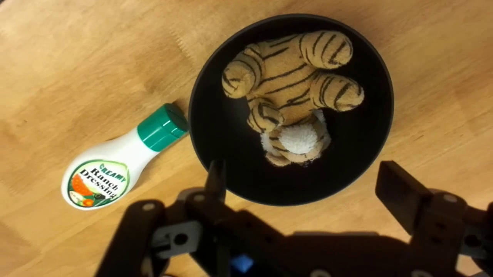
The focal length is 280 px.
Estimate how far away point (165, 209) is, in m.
0.11
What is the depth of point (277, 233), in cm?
8.8
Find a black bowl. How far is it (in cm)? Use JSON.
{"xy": [215, 135], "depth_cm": 27.9}
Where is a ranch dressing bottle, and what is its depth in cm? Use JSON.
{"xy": [108, 173], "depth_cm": 28.1}
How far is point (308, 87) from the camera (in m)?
0.23
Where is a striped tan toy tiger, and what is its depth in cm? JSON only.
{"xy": [287, 84], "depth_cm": 23.0}
